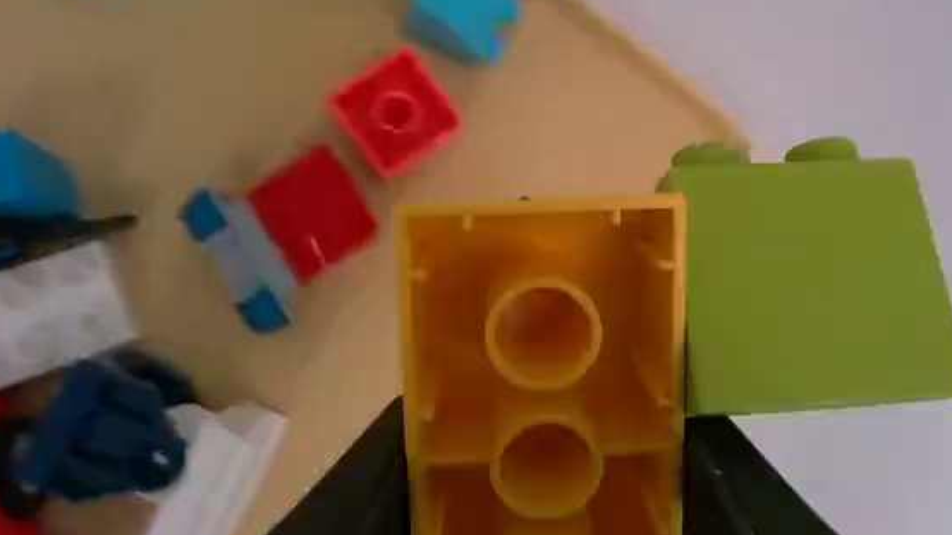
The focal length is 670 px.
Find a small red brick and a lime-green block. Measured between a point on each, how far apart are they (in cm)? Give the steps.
Small red brick: at (394, 110), depth ≈ 21.8 cm
Lime-green block: at (823, 289), depth ≈ 7.9 cm
Gap in the image plane ≈ 9.0 cm
Depth gap = 21.8 − 7.9 = 13.9 cm
Total distance = √(gap in the image plane² + depth gap²) = √(9.0² + 13.9²) = 16.6 cm
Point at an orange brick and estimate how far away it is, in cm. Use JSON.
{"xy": [543, 367], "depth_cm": 7.8}
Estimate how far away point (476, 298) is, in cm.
8.3
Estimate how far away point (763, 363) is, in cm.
7.5
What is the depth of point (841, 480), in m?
0.27
